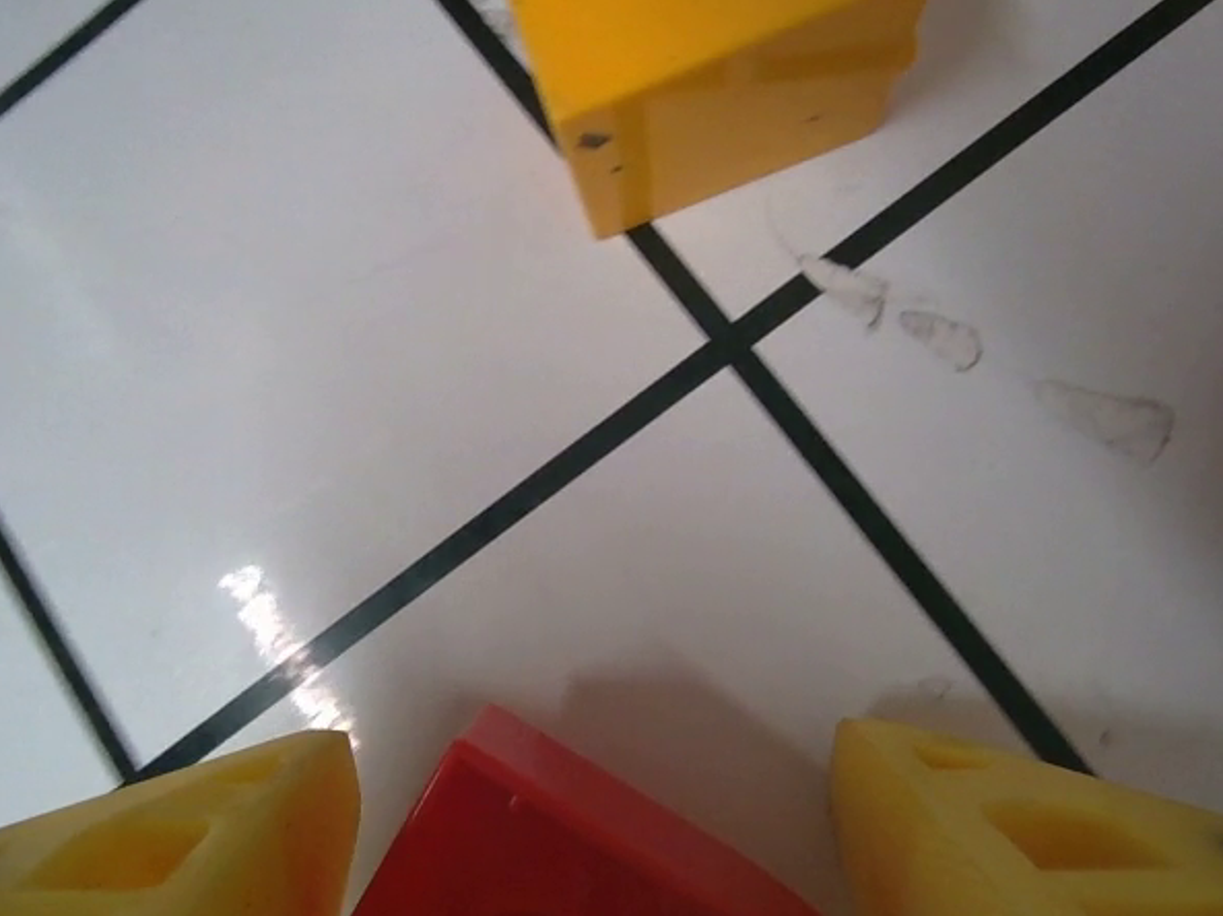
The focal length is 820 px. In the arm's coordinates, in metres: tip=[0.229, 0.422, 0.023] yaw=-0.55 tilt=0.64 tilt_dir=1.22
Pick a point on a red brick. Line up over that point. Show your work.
Red brick: at (572, 871)
Where the gripper would land: (588, 767)
Error right in the picture ≈ 0.000 m
Error up in the picture ≈ -0.008 m
Picture right, in the arm's axes = (cos(yaw), sin(yaw)) = (cos(-0.55), sin(-0.55)) = (0.853, -0.523)
Picture up, in the arm's axes = (-sin(yaw), cos(yaw)) = (0.523, 0.853)
Move = error right × picture right + error up × picture up = 0.000 × (0.853, -0.523) + (-0.008) × (0.523, 0.853) = (-0.004, -0.007) m
New position = tip + move = (0.229, 0.422) + (-0.004, -0.007) = (0.225, 0.415) m
Distance to move = √((-0.004)² + (-0.007)²) = 0.008 m
Lined up before moving (within 0.02 m)? 0.008 < 0.02, so yes
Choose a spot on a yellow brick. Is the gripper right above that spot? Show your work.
Yellow brick: at (726, 67)
Where the gripper would land: (588, 767)
Error right in the picture ≈ 0.020 m
Error up in the picture ≈ 0.069 m
Picture right, in the arm's axes = (cos(yaw), sin(yaw)) = (cos(-0.55), sin(-0.55)) = (0.853, -0.523)
Picture up, in the arm's axes = (-sin(yaw), cos(yaw)) = (0.523, 0.853)
Move = error right × picture right + error up × picture up = 0.020 × (0.853, -0.523) + 0.069 × (0.523, 0.853) = (0.053, 0.048) m
New position = tip + move = (0.229, 0.422) + (0.053, 0.048) = (0.282, 0.470) m
Distance to move = √(0.053² + 0.048²) = 0.072 m
Lined up (within 0.02 m)? 0.072 ≥ 0.02, so no
